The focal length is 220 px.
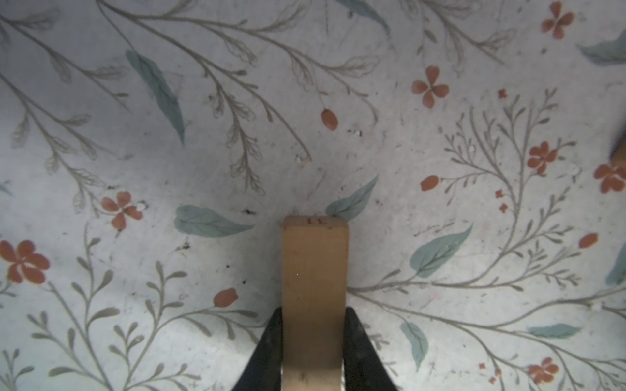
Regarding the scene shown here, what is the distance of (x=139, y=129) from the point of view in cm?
8.5

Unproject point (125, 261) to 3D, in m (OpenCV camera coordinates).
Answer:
(-0.080, 0.026, 0.093)

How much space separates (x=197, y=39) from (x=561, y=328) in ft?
0.68

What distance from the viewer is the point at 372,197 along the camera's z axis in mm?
94

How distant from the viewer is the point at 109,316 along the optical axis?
3.81 inches

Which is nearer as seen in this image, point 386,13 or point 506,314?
point 386,13

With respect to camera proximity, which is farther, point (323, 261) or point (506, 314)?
point (506, 314)

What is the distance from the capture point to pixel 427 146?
0.09m

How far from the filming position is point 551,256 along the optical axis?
104mm

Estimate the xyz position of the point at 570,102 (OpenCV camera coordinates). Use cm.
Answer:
(10.8, -3.7, 9.2)

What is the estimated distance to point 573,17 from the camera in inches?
3.42

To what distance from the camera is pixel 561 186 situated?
0.10 meters

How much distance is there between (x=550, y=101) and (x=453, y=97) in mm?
42

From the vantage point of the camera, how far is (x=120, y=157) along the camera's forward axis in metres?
0.09

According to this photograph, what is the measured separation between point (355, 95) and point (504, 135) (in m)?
0.07

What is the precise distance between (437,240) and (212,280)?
0.332 ft

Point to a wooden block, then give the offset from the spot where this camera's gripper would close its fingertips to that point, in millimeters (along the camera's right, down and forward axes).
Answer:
(315, 287), offset (1, -18, -10)
